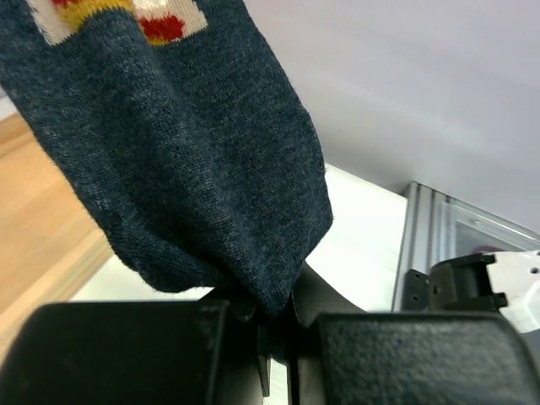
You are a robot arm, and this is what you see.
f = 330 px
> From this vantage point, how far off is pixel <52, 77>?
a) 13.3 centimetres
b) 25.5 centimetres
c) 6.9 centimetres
c)
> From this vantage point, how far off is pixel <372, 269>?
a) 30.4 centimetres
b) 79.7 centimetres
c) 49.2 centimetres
c)
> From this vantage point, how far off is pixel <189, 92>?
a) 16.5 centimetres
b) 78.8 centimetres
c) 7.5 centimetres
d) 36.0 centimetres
c)
